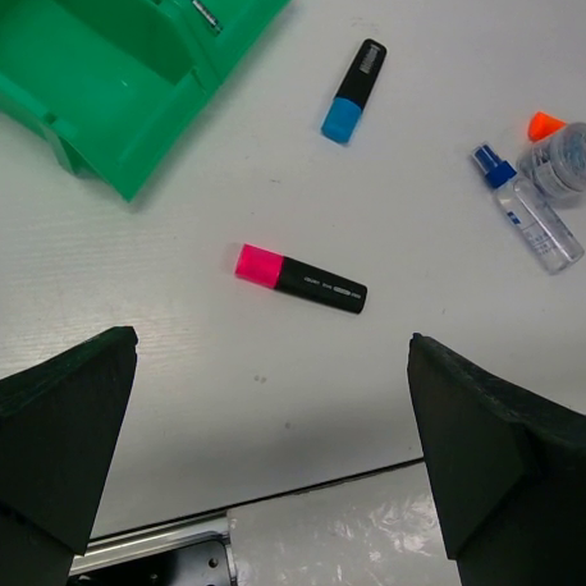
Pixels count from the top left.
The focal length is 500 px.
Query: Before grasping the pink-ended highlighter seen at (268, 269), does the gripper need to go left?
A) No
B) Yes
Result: B)
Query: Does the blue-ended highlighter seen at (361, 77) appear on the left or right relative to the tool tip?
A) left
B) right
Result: B)
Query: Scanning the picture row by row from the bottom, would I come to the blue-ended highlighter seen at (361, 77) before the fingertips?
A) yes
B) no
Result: B)
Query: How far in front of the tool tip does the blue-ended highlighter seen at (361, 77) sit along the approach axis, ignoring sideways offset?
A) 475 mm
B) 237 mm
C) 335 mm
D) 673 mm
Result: C)
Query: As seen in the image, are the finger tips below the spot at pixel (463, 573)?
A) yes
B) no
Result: B)
